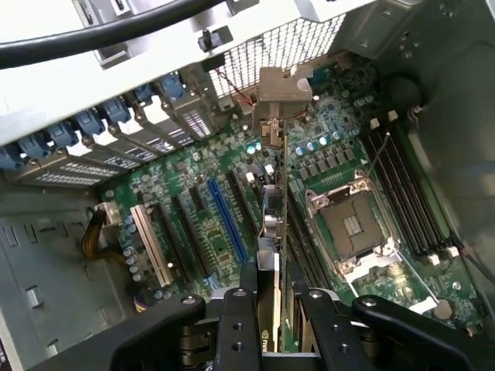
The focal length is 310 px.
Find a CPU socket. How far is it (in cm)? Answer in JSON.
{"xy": [349, 210], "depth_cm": 31.1}
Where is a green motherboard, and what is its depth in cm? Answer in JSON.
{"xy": [327, 151], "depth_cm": 31.6}
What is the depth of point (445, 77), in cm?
23.1
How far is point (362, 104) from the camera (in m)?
0.31
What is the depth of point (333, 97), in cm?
31.9
